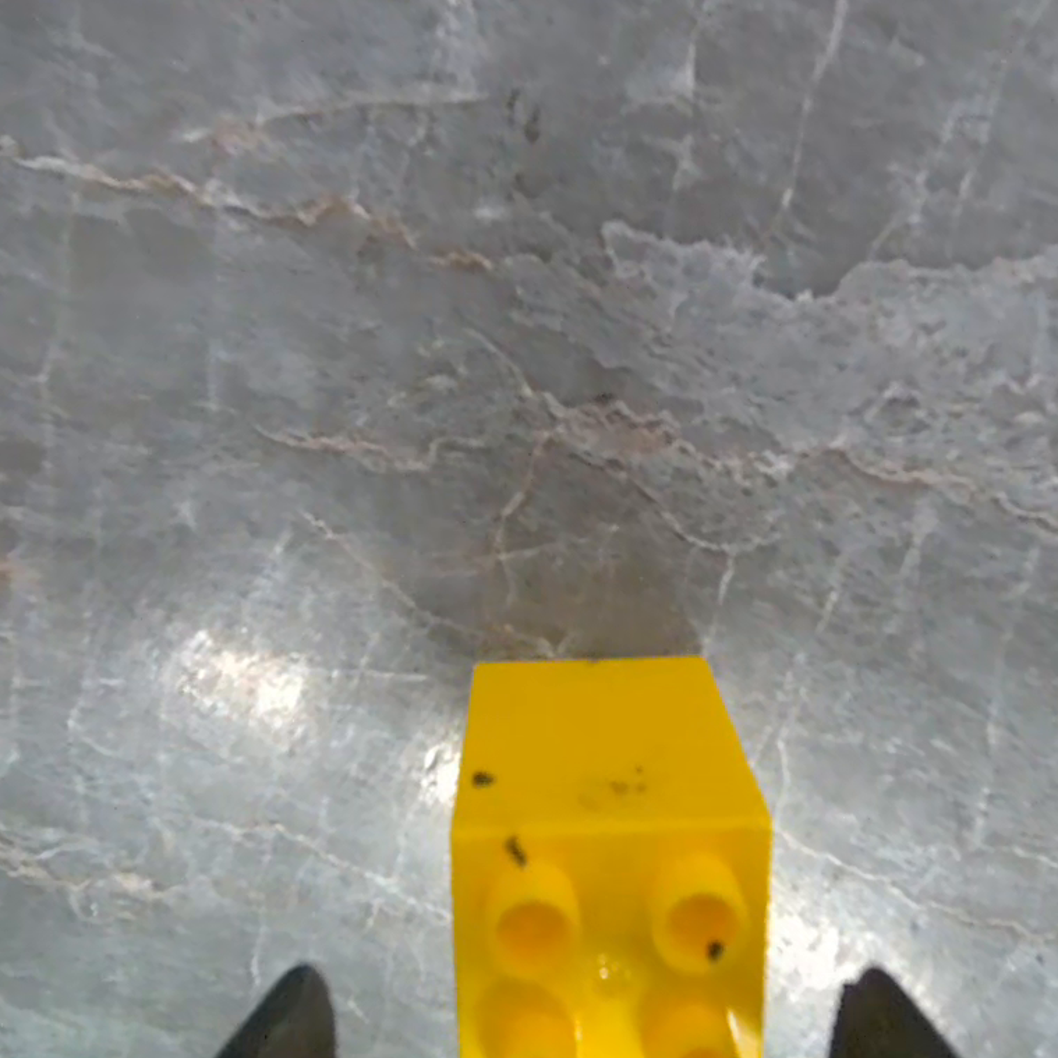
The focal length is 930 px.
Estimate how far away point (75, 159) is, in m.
0.110
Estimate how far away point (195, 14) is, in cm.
10.7
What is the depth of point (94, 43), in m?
0.107
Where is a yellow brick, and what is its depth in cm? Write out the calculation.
Position in the image: (614, 828)
Endpoints: (452, 900), (767, 891)
Size in the image = sqrt((767 - 452)^2 + (900 - 891)^2) = 315 px
True size: about 3.1 cm
Distance from the camera = focal length * true size / size in the image = 930 * 3.1 / 315 = 9.2 cm
